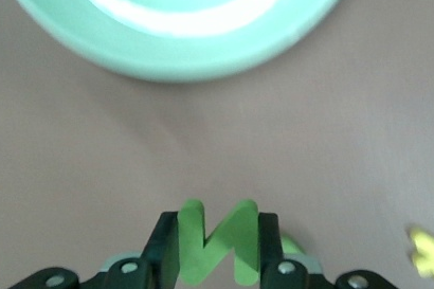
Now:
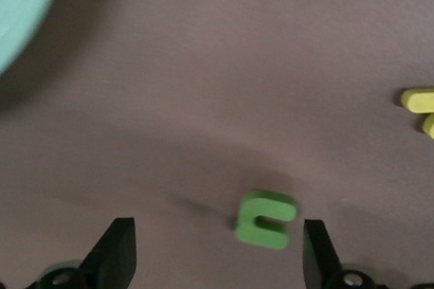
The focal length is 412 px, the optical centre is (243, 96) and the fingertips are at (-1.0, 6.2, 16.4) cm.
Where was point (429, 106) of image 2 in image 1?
[426, 246]
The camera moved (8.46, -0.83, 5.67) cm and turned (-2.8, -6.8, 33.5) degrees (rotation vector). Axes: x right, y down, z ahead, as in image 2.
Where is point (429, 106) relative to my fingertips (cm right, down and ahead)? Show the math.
Match in image 1: (426, 246)
Lens distortion: small
Corrected for the turn = (426, 246) rotated by (2.8, 6.8, -33.5) degrees = (535, 87)
Disparity in x = 535 - 429 = 106 px
Pixels from centre = 535 - 243 = 292 px
Depth = (focal length * move right - pixels from centre * move ahead) / disparity = (412 * 8.46 - 292 * 5.67) / 106 = (3485.52 - 1655.64) / 106 = 1829.88 / 106 = 17.3 cm
Right of the camera = (x - centre x) * depth / focal length = (429 - 243) * 17.3 / 412 = 7.8 cm
Down from the camera = (y - centre y) * depth / focal length = (106 - 96) * 17.3 / 412 = 0.4 cm
From the fingertips = (right, down, depth) - fingertips = (7.8, 0.4, 17.3) - (-1.0, 6.2, 16.4) = (8.8, -5.8, 0.9) cm
If I closed now, would that point be between the fingertips? no
